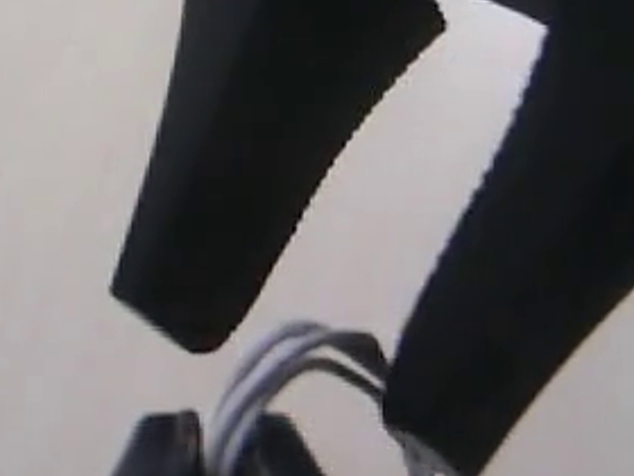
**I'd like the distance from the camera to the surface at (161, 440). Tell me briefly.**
From where the picture was taken, the surface at (161, 440) is about 10.7 centimetres away.

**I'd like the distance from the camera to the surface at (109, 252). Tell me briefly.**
From where the picture was taken, the surface at (109, 252) is about 66.1 centimetres away.

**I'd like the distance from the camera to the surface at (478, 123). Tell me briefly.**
From where the picture was taken, the surface at (478, 123) is about 65.6 centimetres away.

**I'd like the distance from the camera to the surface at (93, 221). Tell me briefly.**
From where the picture was taken, the surface at (93, 221) is about 67.8 centimetres away.

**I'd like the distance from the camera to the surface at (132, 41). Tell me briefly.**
From where the picture was taken, the surface at (132, 41) is about 76.3 centimetres away.

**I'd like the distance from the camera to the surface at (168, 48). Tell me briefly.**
From where the picture was taken, the surface at (168, 48) is about 75.1 centimetres away.

